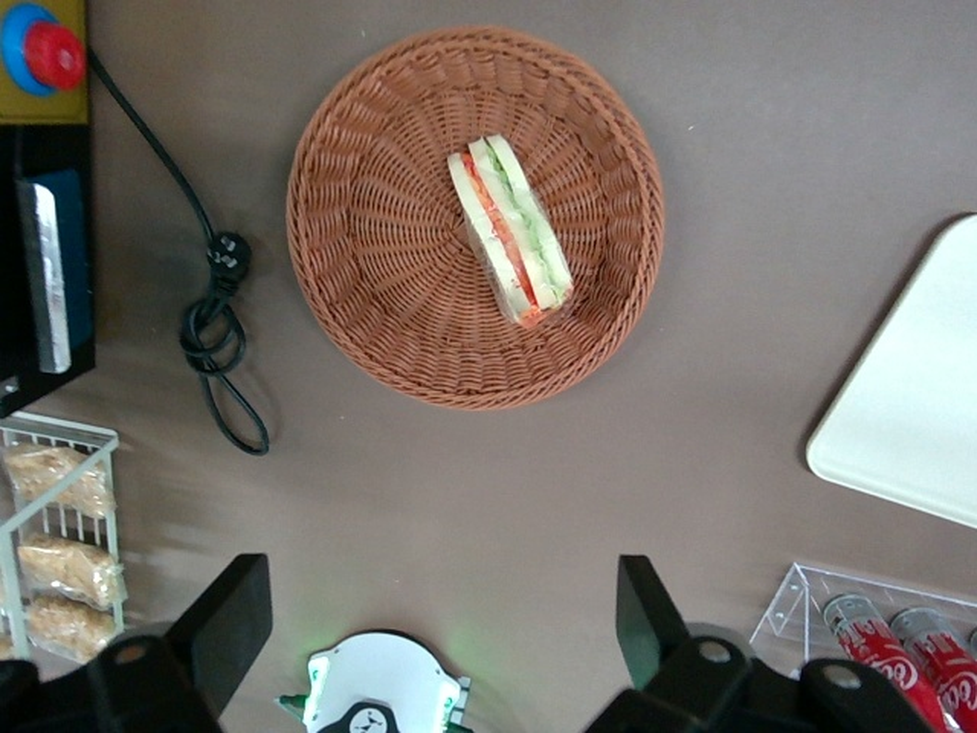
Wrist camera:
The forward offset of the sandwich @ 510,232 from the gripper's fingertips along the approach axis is 278 mm.
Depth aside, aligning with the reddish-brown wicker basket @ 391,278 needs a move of 74 mm to the left and 76 mm up.
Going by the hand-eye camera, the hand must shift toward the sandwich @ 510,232 up.
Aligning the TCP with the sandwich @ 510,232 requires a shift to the right.
